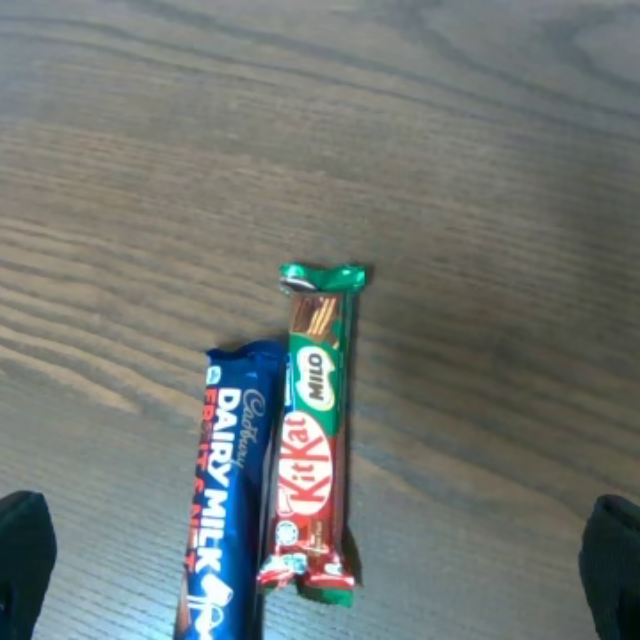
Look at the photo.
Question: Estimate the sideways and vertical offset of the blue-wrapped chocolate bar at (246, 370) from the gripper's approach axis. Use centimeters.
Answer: left: 2.8 centimeters and down: 5.7 centimeters

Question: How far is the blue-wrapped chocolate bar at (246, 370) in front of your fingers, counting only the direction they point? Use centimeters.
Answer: around 14.4 centimeters

